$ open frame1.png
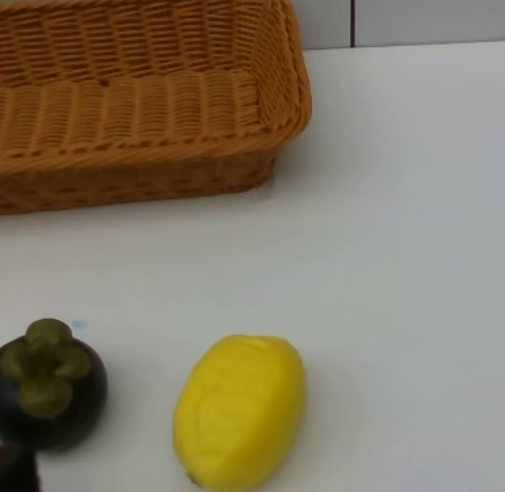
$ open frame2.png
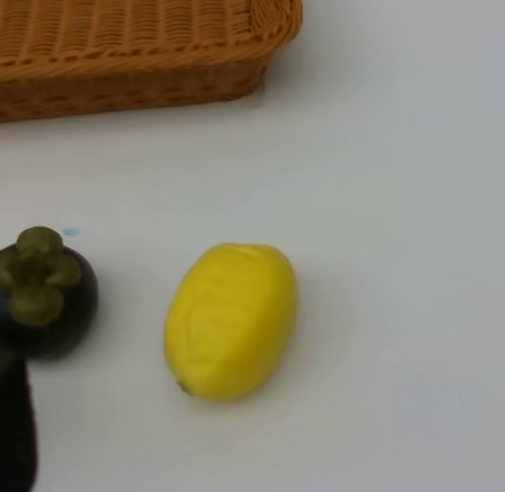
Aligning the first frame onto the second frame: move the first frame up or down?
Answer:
up
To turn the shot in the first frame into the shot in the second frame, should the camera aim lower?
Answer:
yes
